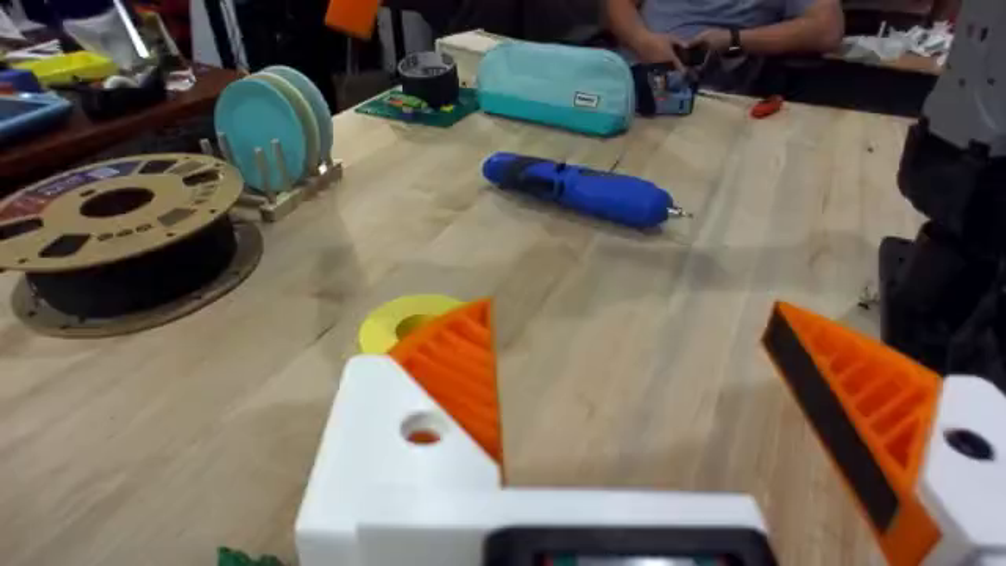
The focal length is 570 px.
1. If you measured the blue screwdriver with a tape, what would you get along its longest side in centimeters?
21.9
2. More than 3 cm wide: is that true of the blue screwdriver? Yes or no?
Yes.
3. Camera-to-blue screwdriver range in centimeters?
54.6
